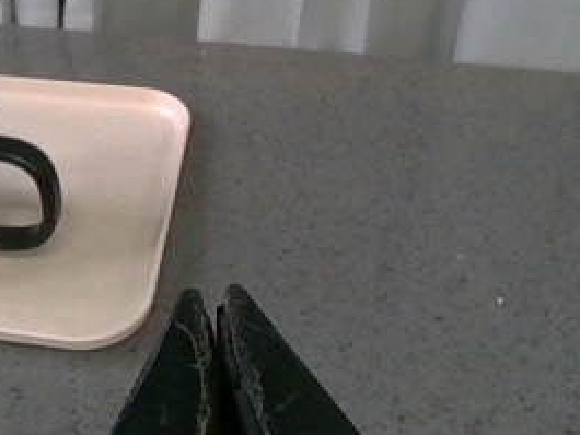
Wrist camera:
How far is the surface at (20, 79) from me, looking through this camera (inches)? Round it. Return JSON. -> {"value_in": 22}
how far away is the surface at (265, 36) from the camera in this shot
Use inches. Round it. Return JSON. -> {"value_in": 26}
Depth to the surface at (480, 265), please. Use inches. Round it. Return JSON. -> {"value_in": 19}
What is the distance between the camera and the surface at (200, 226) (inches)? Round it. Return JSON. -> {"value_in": 19}
